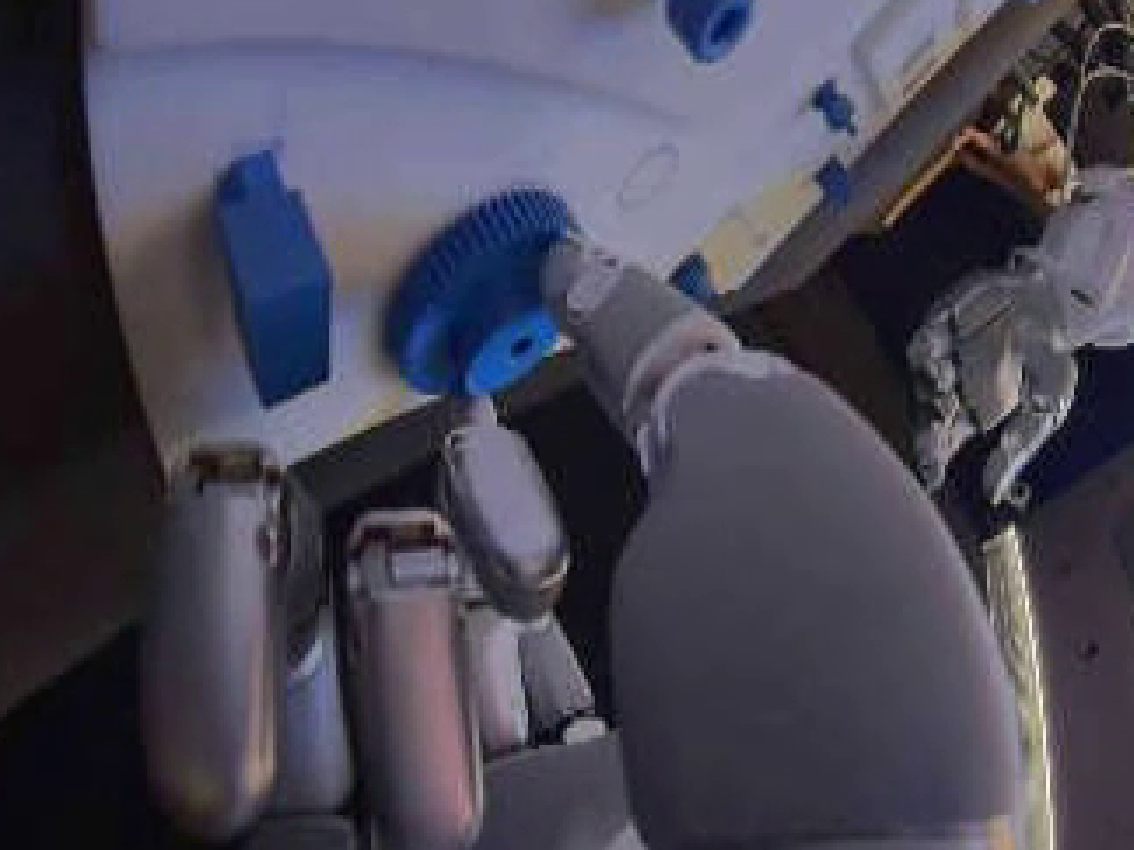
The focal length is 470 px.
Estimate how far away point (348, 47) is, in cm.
5.2
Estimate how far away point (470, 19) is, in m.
0.063
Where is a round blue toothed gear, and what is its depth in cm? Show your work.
Location: (467, 316)
Opposite edges: (407, 379), (568, 218)
Size in pixels = sqrt((568 - 407)**2 + (379 - 218)**2) = 228 px
Real size ~ 5.3 cm
Depth = focal length * real size / size in pixels = 470 * 5.3 / 228 = 10.9 cm
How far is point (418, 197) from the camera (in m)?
0.088
